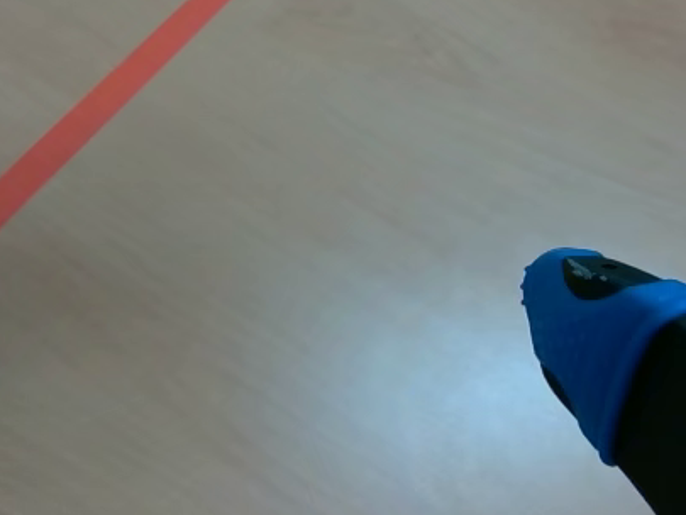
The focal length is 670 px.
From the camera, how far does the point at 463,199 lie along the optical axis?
354 mm

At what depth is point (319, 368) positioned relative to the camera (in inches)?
11.77

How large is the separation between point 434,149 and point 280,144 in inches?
3.32

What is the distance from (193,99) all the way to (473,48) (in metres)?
0.173

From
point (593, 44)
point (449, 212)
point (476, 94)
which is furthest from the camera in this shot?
point (593, 44)

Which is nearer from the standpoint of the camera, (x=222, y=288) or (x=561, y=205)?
(x=222, y=288)

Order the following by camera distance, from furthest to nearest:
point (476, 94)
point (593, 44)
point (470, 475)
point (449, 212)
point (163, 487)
point (593, 44)
point (476, 94)
point (449, 212)
point (470, 475)
point (163, 487)

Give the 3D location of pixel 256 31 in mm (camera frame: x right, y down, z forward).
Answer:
(-51, -133, 387)

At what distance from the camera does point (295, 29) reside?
0.392m

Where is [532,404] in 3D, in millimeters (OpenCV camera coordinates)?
(87, 67, 306)

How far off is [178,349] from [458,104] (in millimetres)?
210

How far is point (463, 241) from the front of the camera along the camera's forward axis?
0.342 meters

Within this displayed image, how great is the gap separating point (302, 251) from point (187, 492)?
12.2cm

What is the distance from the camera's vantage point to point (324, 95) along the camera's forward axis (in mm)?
372

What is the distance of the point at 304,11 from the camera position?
40.0cm

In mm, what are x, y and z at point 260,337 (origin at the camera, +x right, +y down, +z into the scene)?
(-38, 37, 302)

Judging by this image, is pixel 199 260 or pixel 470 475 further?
pixel 199 260

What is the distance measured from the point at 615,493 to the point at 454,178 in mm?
171

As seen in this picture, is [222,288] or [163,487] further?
[222,288]

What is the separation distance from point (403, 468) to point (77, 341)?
6.03 inches

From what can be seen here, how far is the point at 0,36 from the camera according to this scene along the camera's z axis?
0.358 metres

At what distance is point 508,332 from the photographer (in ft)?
1.054

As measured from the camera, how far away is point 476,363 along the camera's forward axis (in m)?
0.312
